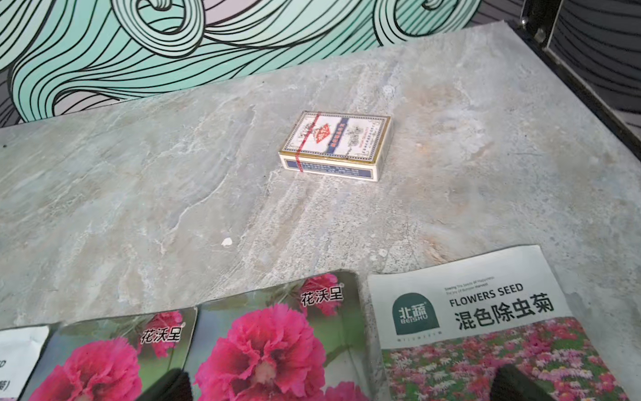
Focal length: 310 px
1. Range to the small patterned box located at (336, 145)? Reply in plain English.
The depth is 26.4 cm.
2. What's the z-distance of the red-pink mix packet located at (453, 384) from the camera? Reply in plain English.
It's roughly 15.6 cm from the lens.
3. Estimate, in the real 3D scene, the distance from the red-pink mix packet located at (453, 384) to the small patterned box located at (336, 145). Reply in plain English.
About 18.1 cm.
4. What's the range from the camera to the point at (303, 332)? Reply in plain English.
18.6 cm, roughly.
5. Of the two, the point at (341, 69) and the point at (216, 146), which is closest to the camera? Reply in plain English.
The point at (216, 146) is nearer.
